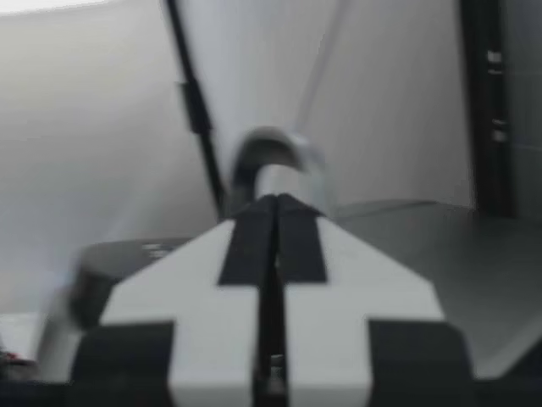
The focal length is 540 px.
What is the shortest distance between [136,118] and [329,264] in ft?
2.963

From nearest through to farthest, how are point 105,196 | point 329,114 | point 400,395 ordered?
1. point 400,395
2. point 329,114
3. point 105,196

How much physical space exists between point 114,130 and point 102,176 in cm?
8.4

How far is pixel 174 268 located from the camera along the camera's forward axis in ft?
0.257

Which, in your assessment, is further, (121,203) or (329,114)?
(121,203)

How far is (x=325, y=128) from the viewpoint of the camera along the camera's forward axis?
2.320 feet

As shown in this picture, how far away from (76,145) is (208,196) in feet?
0.798

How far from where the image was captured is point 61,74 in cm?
90.2

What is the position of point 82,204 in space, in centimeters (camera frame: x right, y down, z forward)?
(-32.7, -1.2, 95.0)

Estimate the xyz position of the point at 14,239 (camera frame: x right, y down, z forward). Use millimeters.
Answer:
(-448, 50, 952)

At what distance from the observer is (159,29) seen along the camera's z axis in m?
0.919

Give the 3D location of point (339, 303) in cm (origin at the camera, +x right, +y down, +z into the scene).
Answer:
(0.9, 1.2, 6.8)

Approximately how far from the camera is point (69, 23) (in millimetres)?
893

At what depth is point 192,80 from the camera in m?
0.866

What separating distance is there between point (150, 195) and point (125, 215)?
58 millimetres

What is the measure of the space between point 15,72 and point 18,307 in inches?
16.42

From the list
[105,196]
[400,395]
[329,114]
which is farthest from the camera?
[105,196]

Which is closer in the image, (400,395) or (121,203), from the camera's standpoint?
(400,395)

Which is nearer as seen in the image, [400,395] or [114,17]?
[400,395]

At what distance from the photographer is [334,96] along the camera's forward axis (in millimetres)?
679

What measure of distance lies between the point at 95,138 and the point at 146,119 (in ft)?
0.308

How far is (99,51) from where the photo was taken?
909mm

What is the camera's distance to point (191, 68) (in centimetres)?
86.5
